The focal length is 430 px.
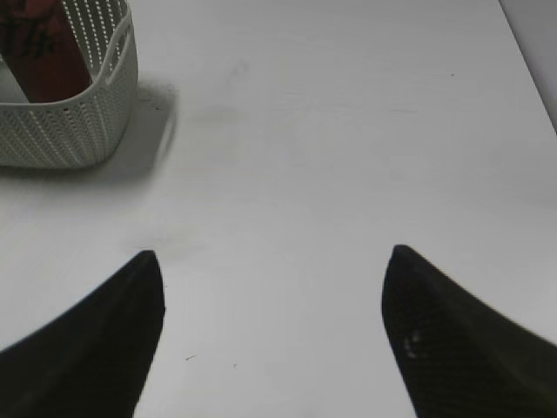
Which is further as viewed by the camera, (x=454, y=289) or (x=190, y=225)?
(x=190, y=225)

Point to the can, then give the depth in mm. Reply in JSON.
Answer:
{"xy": [44, 51], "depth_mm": 308}

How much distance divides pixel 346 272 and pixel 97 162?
0.24 metres

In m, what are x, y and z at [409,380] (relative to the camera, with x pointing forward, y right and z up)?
(0.106, 0.032, -0.046)

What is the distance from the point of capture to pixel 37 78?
0.32 m

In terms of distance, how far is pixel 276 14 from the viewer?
20.76 inches

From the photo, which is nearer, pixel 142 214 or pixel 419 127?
pixel 142 214

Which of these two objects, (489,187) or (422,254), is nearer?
(422,254)

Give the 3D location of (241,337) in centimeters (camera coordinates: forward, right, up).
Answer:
(30.4, -2.8, -10.2)

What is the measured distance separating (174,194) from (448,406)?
31.4 centimetres

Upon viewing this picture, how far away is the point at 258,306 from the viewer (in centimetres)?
31.7

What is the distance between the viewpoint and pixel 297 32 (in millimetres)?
509

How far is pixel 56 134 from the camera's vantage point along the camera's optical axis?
12.73 inches

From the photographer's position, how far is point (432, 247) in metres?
0.35

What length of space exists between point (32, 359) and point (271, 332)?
25.0cm

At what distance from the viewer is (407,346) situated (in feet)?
0.35

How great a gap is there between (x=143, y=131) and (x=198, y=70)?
0.10 m

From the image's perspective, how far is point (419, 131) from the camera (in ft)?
1.39
